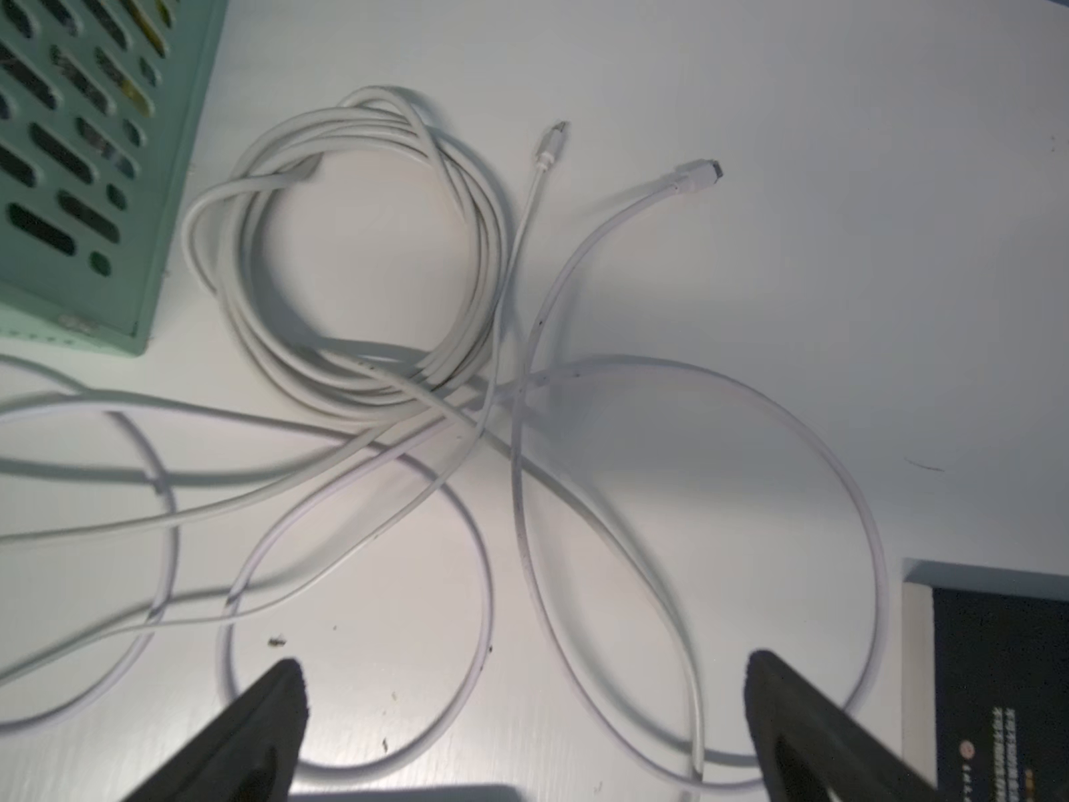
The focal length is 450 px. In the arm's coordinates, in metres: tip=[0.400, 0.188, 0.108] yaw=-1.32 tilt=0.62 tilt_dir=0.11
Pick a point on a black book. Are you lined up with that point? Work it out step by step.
Black book: pixel (1025, 649)
Spot straight below the gripper: (492, 580)
Gap right in the image ≈ 0.243 m
Gap up in the image ≈ -0.029 m
Image right, in the arm's axes = (cos(yaw), sin(yaw)) = (cos(-1.32), sin(-1.32)) = (0.248, -0.969)
Image up, in the arm's axes = (-sin(yaw), cos(yaw)) = (0.969, 0.248)
Move = gap right × image right + gap up × image up = 0.243 × (0.248, -0.969) + (-0.029) × (0.969, 0.248) = (0.032, -0.243) m
Target = tip + move = (0.400, 0.188) + (0.032, -0.243) = (0.432, -0.055) m
Distance to move = √(0.032² + (-0.243)²) = 0.245 m
Lined up (within 0.02 m)? 0.245 ≥ 0.02, so no
